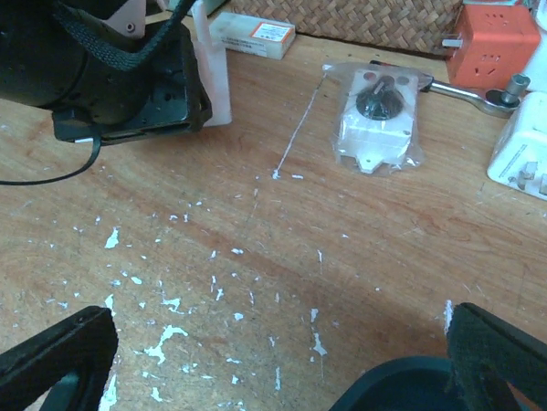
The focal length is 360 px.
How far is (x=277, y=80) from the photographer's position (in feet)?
1.25

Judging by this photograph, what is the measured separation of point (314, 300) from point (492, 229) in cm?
15.2

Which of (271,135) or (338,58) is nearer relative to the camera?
(271,135)

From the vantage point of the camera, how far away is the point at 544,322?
23.3cm

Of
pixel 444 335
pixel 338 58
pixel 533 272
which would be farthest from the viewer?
pixel 338 58

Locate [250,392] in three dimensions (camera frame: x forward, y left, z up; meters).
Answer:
(0.218, 0.014, -0.114)

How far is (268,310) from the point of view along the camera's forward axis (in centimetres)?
24.6

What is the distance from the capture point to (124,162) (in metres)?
0.33

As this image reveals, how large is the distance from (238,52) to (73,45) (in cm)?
27.6

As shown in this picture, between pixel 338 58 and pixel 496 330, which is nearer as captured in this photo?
pixel 496 330

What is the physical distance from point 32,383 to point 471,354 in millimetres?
94

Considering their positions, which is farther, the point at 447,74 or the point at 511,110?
the point at 447,74

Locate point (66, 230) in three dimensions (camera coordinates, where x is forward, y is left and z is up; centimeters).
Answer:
(28.9, 16.8, -2.0)

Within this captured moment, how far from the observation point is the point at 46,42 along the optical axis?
151 mm

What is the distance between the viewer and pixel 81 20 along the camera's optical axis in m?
0.16

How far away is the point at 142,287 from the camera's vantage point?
0.26 m

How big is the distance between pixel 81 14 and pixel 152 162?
166 millimetres

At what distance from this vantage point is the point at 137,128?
228mm

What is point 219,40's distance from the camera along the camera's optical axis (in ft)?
1.34

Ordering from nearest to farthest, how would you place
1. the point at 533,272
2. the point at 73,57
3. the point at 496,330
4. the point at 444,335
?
the point at 496,330, the point at 73,57, the point at 444,335, the point at 533,272

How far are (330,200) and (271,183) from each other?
5.2 centimetres

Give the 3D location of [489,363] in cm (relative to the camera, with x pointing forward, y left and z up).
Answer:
(7.7, -4.7, -3.5)
